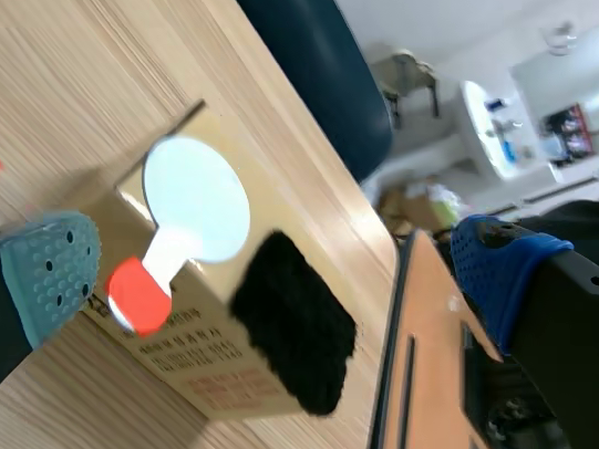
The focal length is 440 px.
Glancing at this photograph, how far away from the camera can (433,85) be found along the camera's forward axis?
90.25 inches

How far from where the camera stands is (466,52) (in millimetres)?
2333

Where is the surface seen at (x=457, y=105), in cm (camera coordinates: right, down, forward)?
(76.8, -57.7, 205.8)

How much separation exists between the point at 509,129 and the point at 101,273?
240.6 cm

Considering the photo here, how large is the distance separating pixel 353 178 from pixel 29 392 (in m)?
0.48

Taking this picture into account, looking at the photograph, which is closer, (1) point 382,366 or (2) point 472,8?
(1) point 382,366

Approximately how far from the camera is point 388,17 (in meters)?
1.94

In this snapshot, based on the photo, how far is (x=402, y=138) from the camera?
96.29 inches

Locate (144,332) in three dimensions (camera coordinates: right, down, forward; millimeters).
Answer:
(-63, 44, 179)

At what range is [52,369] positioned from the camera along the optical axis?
0.799ft

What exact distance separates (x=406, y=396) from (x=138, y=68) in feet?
1.58

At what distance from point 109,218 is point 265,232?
0.296ft

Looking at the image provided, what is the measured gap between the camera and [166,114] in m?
0.37

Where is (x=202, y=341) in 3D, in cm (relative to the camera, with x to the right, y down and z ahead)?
(-5.4, 6.6, 24.6)

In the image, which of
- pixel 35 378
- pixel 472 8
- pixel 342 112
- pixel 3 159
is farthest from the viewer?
pixel 472 8

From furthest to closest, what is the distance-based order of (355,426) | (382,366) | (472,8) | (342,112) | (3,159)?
(472,8) > (342,112) > (382,366) > (355,426) > (3,159)

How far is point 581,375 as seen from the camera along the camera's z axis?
2.82 inches

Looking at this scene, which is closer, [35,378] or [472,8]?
[35,378]

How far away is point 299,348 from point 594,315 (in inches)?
7.27

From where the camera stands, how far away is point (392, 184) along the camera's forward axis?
229.9 centimetres

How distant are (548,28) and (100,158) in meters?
2.46

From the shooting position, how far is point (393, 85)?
231.0 cm

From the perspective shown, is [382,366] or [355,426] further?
[382,366]
